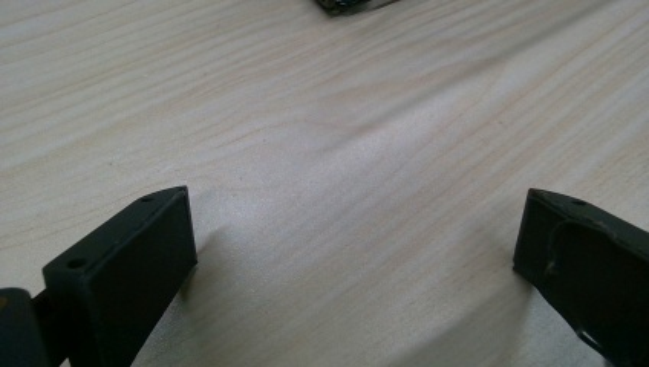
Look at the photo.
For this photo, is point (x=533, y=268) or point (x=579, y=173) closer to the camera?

Point (x=533, y=268) is closer to the camera.

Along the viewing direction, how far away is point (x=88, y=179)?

About 11.2 centimetres from the camera.

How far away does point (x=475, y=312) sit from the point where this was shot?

Close to 9.3 centimetres.

